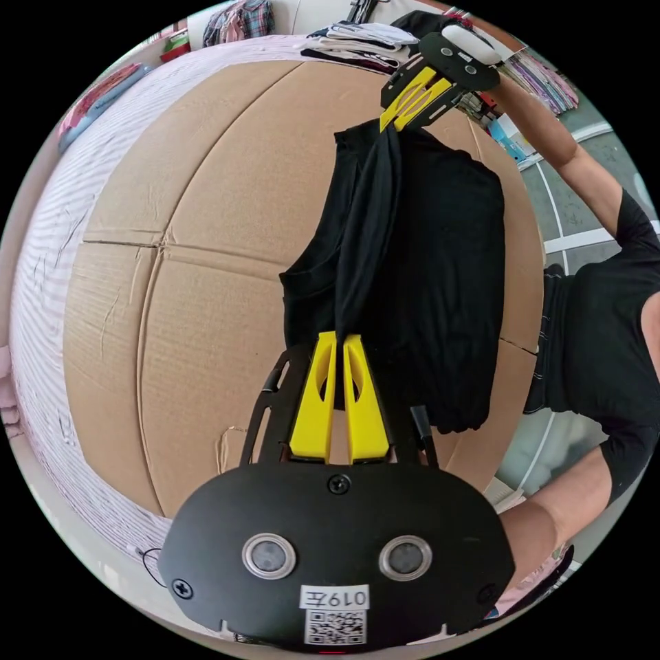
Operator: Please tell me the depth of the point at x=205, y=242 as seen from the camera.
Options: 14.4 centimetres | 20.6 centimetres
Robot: 20.6 centimetres
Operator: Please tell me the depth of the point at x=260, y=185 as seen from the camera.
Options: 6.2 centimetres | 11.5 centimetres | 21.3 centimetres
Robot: 21.3 centimetres
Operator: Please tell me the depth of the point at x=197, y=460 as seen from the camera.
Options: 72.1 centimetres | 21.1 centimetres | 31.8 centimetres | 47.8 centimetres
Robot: 21.1 centimetres
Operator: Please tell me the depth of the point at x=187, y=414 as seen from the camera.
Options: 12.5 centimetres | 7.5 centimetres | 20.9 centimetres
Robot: 20.9 centimetres
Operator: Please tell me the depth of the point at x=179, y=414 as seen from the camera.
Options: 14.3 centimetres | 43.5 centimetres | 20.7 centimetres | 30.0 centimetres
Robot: 20.7 centimetres
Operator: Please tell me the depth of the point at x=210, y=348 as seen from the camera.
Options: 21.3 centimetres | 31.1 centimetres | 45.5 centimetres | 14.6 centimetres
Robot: 21.3 centimetres
